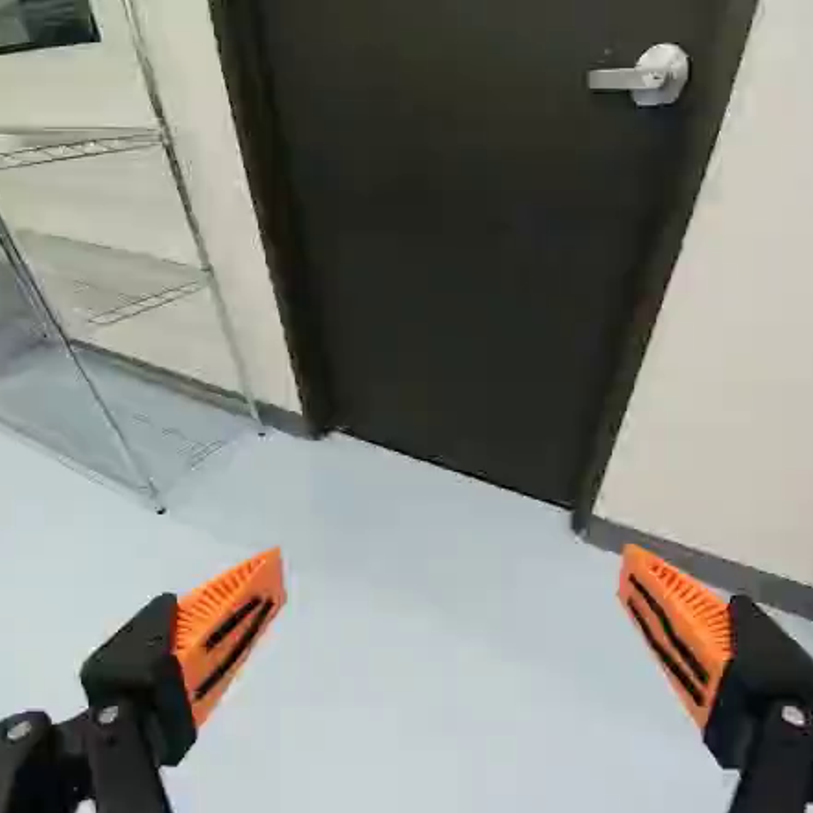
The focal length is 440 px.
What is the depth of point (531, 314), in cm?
102.2
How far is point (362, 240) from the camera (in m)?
1.111
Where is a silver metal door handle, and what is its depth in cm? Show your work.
Pixel: (644, 76)
Edge pixels: (589, 74), (688, 74)
Apparent size = 688 − 589 = 99 px
True size ≈ 15.2 cm
Distance from the camera = focal length × true size ÷ apparent size = 440 × 15.2 ÷ 99 = 67.6 cm
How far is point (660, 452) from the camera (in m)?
1.021
